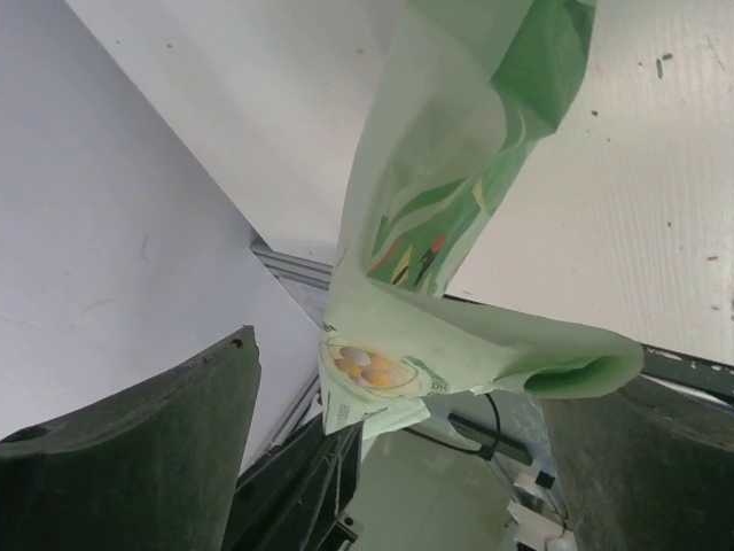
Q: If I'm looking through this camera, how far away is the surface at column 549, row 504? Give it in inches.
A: Depth: 38.3 inches.
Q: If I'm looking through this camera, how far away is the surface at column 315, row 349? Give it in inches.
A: Depth: 38.5 inches.
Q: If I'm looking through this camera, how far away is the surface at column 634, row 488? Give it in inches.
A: Depth: 3.2 inches.
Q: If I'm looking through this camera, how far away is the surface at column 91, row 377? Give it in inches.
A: Depth: 26.9 inches.
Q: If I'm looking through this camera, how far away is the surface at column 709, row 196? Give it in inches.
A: Depth: 10.4 inches.
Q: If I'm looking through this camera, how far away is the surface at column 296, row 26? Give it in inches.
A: Depth: 14.0 inches.
